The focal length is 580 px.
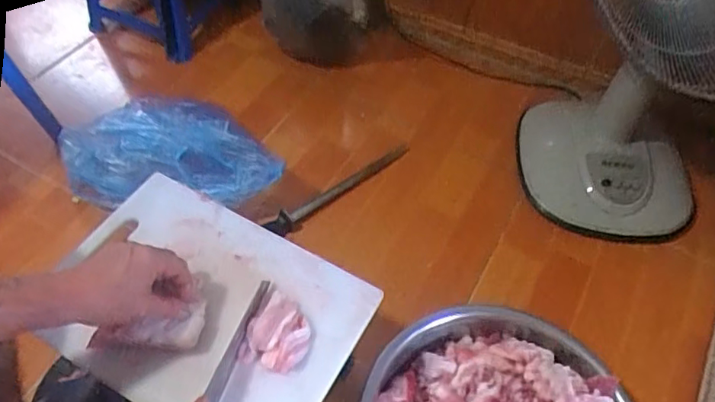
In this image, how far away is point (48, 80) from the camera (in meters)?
1.26

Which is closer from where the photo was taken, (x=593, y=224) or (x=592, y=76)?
(x=593, y=224)

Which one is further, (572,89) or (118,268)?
(572,89)

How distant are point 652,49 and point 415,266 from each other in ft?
1.78

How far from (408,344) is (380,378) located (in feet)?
0.20

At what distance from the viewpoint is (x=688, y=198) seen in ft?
3.46

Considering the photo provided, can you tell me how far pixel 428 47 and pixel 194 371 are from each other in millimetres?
957

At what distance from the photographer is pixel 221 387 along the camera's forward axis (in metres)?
0.60

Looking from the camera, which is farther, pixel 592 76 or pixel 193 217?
pixel 592 76

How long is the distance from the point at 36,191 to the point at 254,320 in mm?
669

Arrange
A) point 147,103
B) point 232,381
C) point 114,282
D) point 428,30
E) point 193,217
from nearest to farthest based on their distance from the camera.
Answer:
1. point 114,282
2. point 232,381
3. point 193,217
4. point 147,103
5. point 428,30

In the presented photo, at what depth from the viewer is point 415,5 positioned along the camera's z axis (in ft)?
3.81

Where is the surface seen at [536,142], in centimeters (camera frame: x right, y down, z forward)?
(36.2, -11.8, 117.2)

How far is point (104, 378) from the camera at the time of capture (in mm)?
601

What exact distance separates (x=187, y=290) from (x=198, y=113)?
1.611 ft

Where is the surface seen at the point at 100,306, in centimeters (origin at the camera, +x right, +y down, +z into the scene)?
(-23.2, 9.6, 52.5)

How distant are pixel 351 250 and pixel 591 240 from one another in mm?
447

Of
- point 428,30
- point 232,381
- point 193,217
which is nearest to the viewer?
point 232,381

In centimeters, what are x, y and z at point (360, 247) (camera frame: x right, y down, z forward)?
(0.5, 9.1, 113.9)

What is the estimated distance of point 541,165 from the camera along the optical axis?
3.862 ft

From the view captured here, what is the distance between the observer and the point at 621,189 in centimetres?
105.9

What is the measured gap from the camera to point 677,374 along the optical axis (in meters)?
0.99

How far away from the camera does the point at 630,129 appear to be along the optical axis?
1.12 metres
